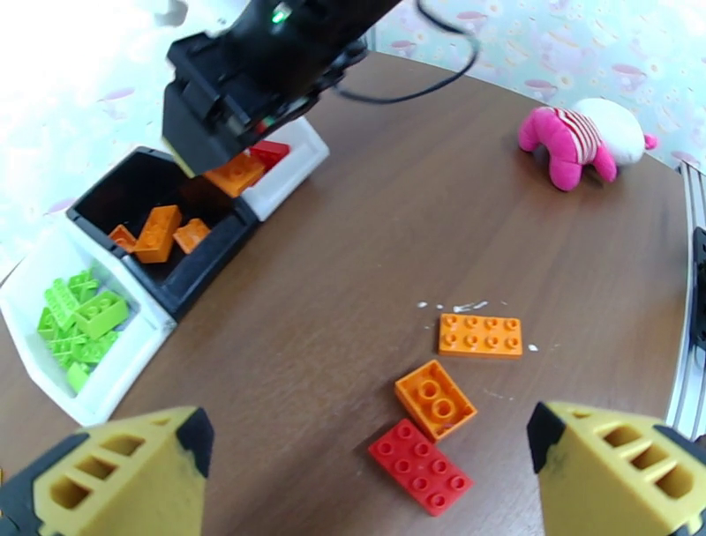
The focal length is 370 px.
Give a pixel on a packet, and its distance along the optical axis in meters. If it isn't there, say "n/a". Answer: n/a
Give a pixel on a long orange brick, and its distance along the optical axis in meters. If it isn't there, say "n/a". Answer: <482, 335>, 0.26 m
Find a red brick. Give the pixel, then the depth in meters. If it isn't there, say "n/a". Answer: <420, 465>, 0.19 m
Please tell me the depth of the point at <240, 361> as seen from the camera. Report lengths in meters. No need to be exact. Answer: 0.27
